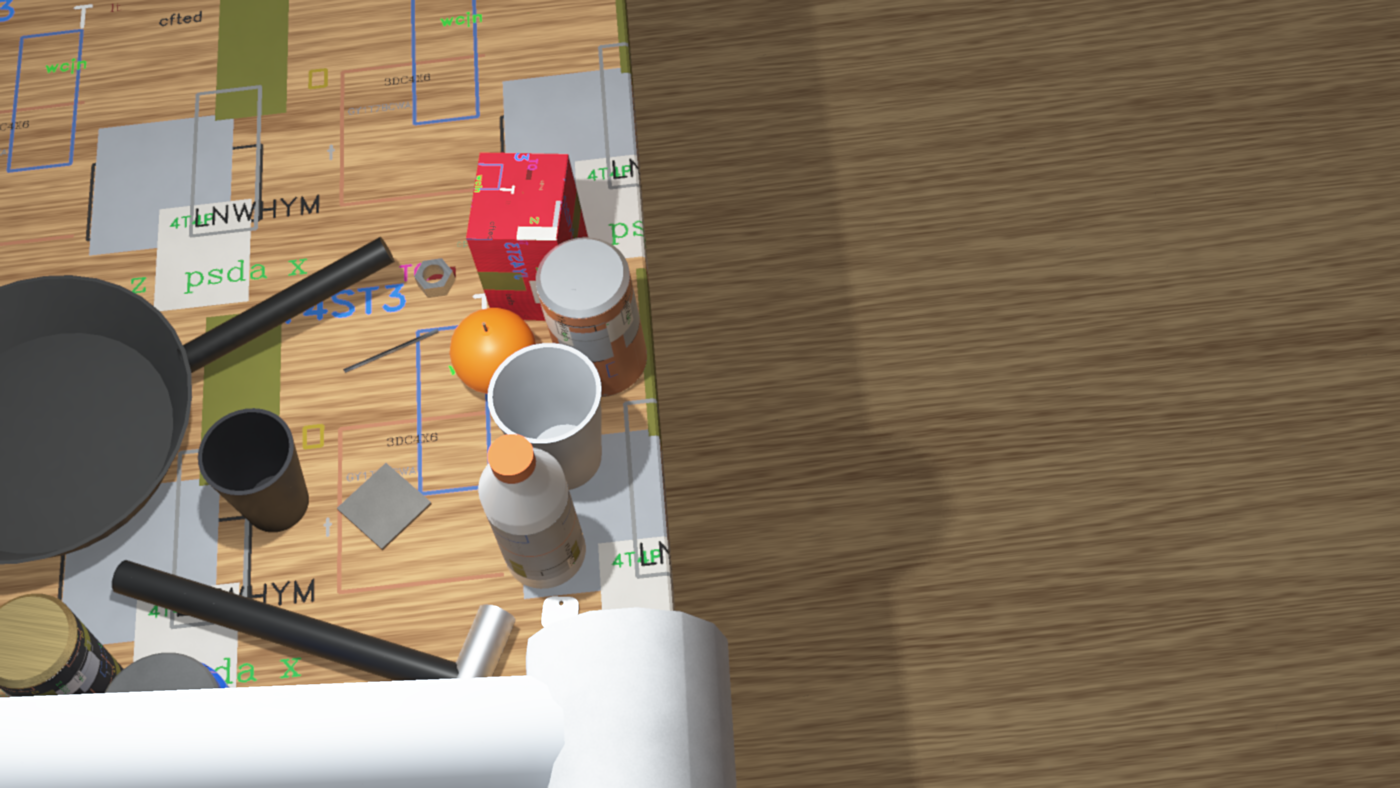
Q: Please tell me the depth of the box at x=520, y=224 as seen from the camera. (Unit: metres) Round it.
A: Around 1.5 m.
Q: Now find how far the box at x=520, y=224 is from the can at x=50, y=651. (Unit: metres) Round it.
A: Around 0.4 m.
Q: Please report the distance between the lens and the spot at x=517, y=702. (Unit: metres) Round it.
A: Around 1.0 m.
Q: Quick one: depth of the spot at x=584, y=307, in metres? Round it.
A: Around 1.4 m.
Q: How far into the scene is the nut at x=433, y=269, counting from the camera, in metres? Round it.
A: Around 1.6 m.
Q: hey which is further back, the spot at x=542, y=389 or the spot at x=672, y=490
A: The spot at x=672, y=490.
